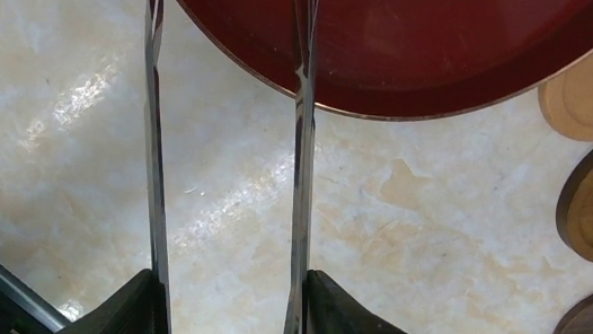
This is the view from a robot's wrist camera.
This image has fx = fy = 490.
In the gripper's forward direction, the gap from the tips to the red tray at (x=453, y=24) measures 6.8 in.
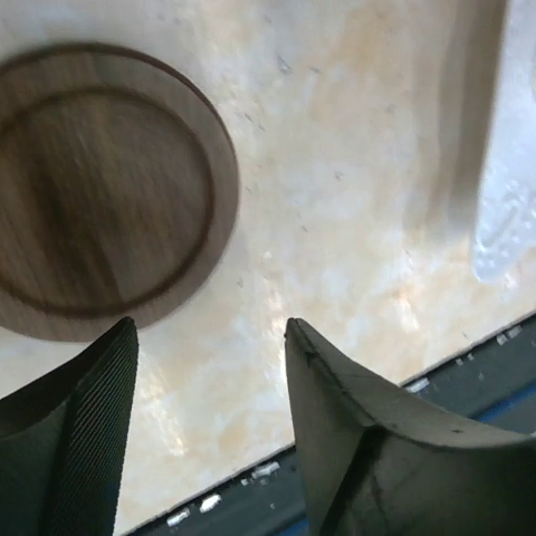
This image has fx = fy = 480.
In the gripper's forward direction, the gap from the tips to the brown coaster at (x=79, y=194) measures 0.9 in.
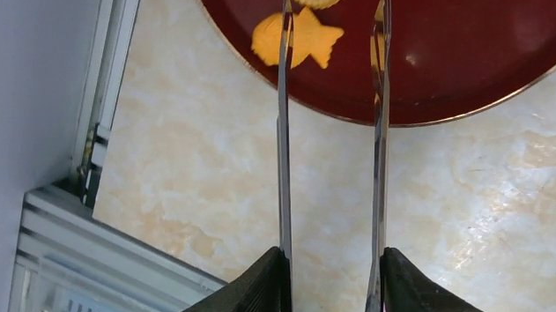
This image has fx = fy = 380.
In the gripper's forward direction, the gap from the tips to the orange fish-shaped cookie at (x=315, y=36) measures 7.1 in.
